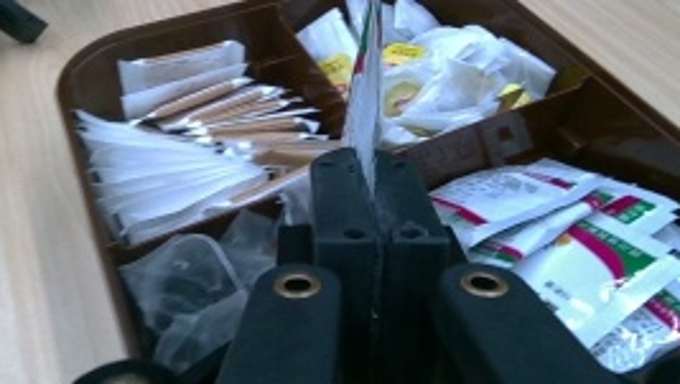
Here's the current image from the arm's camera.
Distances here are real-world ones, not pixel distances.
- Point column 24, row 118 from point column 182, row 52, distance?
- about 11.1 cm
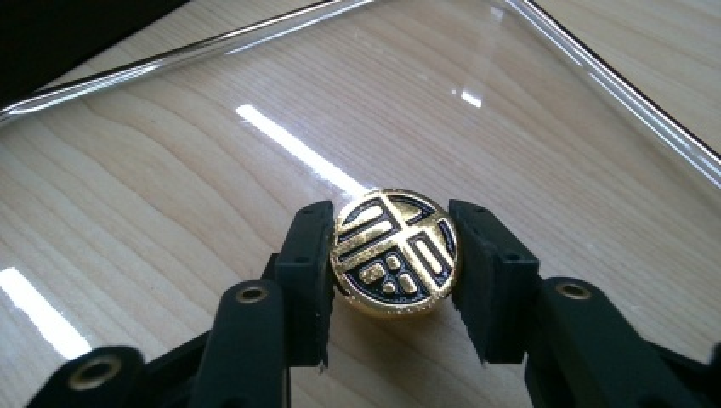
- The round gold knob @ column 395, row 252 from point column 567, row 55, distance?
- about 14.5 cm
